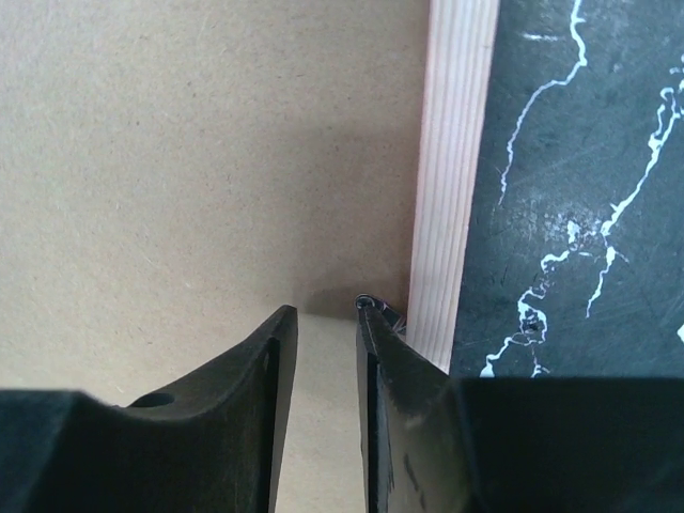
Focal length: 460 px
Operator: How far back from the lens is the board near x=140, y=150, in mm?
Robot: 147 millimeters
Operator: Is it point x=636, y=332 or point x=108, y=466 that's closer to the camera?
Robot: point x=108, y=466
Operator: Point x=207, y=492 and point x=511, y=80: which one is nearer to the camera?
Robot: point x=207, y=492
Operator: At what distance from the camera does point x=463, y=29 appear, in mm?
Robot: 110 millimeters
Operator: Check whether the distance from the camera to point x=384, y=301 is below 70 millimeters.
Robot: no
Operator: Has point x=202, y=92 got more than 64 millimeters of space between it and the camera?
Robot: yes
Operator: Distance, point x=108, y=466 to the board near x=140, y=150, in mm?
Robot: 127 millimeters
